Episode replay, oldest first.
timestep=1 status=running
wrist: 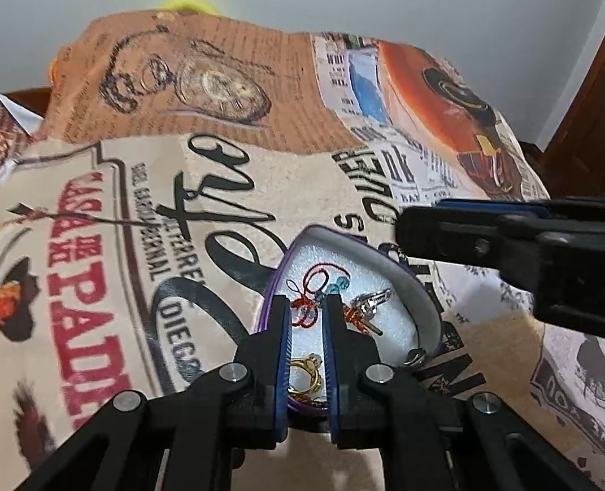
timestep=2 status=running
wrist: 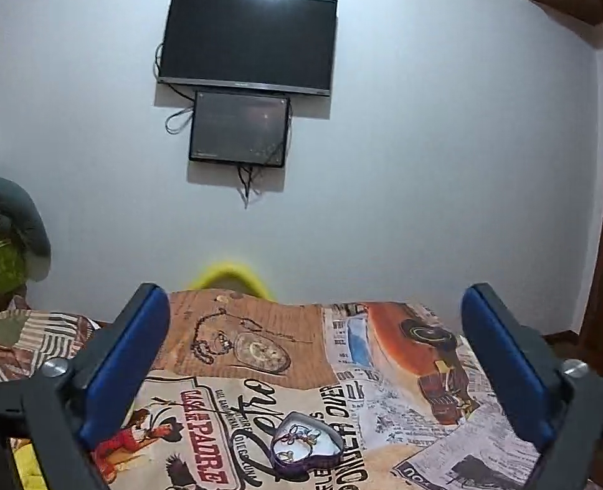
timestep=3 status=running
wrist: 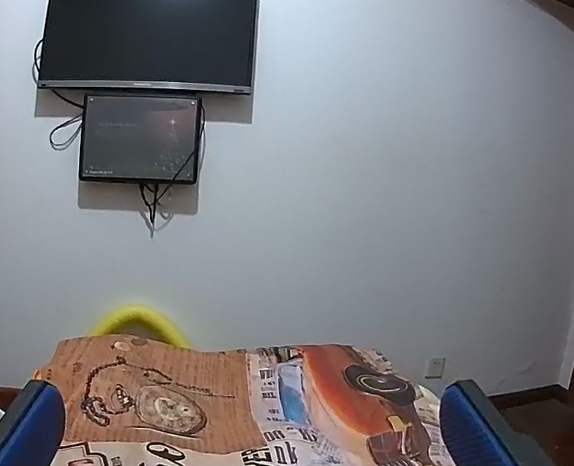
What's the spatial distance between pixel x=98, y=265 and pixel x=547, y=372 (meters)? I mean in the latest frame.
2.211 m
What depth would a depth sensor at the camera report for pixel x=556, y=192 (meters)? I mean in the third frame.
1.993 m
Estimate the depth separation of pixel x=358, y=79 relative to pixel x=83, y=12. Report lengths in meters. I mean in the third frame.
0.329 m
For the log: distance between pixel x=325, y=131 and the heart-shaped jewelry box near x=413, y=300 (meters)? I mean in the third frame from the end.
0.274 m
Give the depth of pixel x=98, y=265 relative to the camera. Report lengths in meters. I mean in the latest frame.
1.548 m
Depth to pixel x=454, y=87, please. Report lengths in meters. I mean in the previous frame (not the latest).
1.624 m
